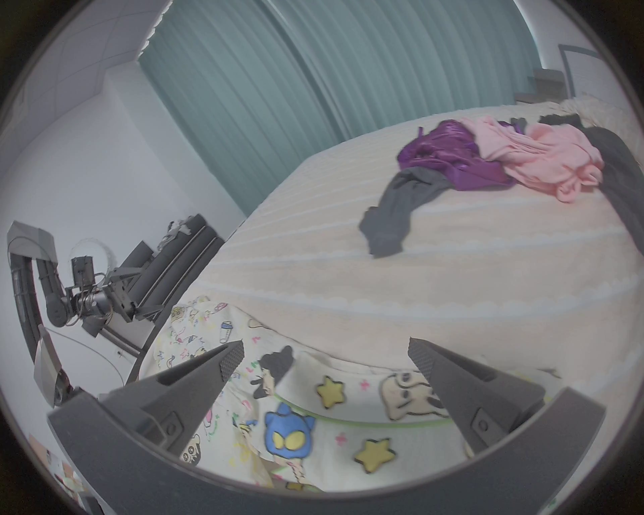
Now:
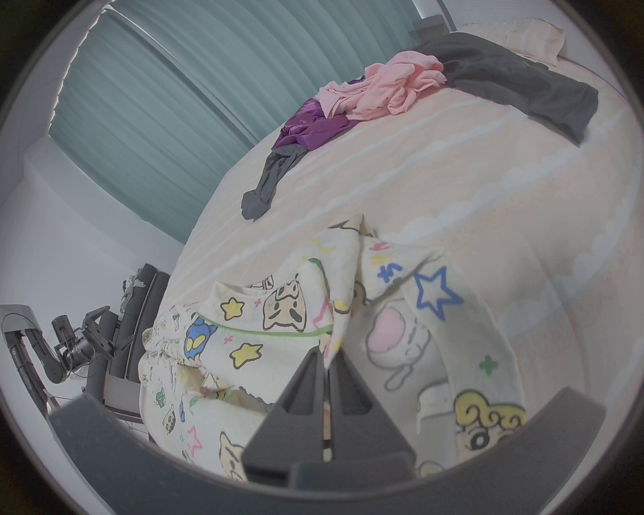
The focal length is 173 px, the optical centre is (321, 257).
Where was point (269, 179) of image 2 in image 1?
[399, 203]
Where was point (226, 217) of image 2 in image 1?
[317, 217]
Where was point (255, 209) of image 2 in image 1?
[387, 244]
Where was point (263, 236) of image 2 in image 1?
[396, 296]
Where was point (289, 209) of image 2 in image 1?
[442, 275]
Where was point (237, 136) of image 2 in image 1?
[331, 125]
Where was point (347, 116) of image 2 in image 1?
[506, 168]
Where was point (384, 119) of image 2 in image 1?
[548, 198]
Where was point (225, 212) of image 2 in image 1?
[315, 210]
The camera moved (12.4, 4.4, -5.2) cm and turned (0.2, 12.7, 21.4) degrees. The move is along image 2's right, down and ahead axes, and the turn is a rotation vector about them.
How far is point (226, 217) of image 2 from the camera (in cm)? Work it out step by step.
Match in image 1: (317, 217)
Lens distortion: too large to triangulate
Depth ≈ 40.0 cm
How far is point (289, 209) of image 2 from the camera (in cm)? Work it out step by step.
Match in image 1: (442, 275)
Lens distortion: too large to triangulate
Depth ≈ 22.3 cm
